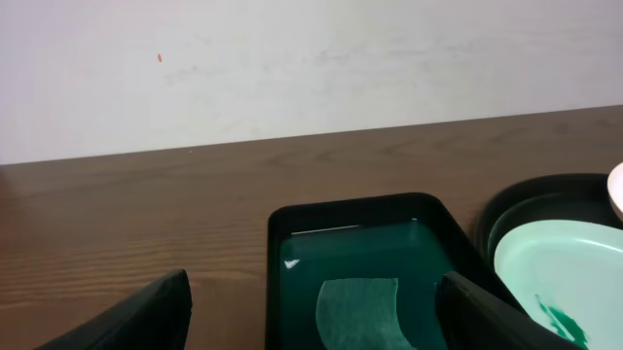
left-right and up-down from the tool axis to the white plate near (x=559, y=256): 24.1 centimetres right, 13.4 centimetres down
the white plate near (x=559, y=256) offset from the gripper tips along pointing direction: 17.1 centimetres
